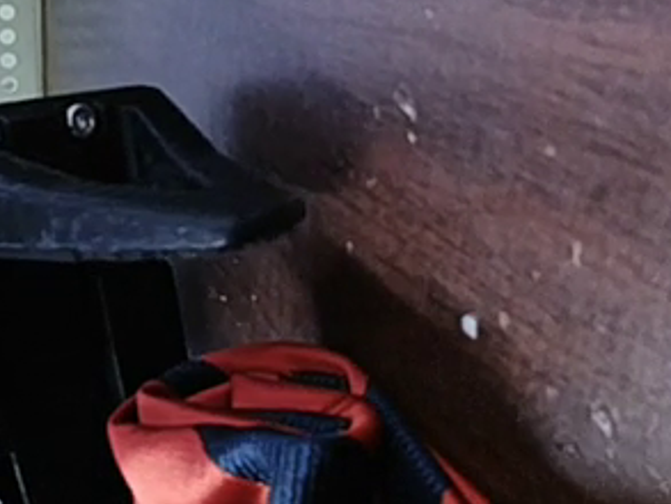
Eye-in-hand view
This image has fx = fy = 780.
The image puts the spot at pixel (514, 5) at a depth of seventy-four millimetres.
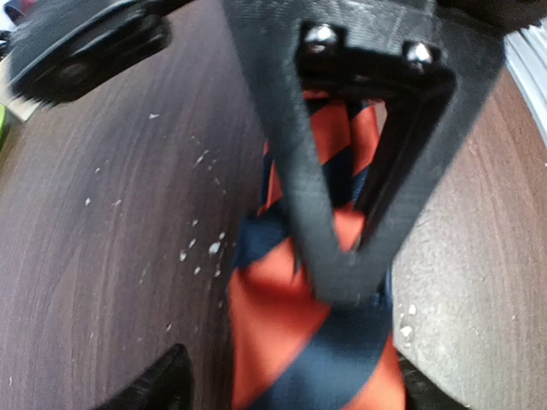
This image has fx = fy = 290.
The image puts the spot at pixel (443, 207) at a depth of one hundred seventeen millimetres.
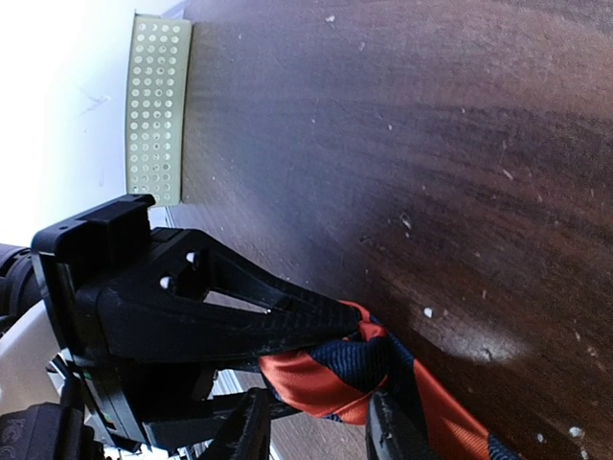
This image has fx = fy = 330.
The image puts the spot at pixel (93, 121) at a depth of five hundred three millimetres.
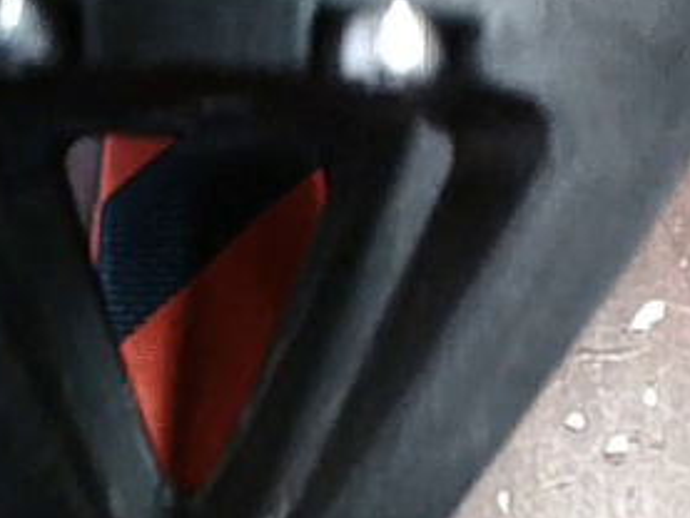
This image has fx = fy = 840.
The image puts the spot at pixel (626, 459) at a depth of one hundred seventeen millimetres.
